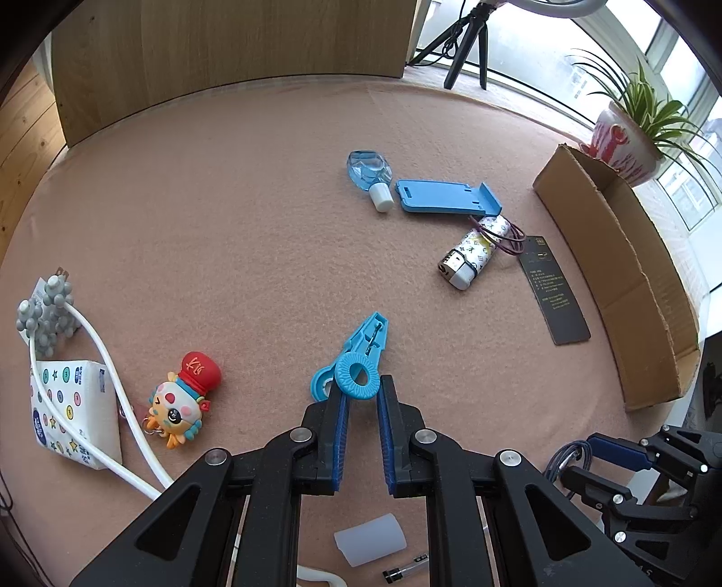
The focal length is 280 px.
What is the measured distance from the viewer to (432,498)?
64 millimetres

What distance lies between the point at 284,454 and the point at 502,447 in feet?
0.405

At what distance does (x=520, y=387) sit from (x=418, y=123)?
10.56 inches

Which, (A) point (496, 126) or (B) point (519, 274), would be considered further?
(A) point (496, 126)

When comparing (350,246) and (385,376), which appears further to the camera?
(350,246)

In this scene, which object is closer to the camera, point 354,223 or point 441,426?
point 441,426

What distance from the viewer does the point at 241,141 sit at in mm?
195

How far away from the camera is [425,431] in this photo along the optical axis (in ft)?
0.262

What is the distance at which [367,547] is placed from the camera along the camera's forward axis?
8.9cm

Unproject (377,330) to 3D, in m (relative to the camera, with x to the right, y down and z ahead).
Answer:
(0.007, 0.011, 0.133)

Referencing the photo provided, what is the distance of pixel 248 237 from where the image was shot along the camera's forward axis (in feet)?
0.513

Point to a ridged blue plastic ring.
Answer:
[357, 382]

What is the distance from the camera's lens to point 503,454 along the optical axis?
6.7 centimetres

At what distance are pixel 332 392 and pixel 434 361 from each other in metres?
0.064

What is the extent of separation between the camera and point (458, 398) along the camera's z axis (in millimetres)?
137

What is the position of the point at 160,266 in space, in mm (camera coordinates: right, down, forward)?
(-126, -26, 139)

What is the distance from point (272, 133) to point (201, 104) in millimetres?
143

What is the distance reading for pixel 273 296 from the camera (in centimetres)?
14.4
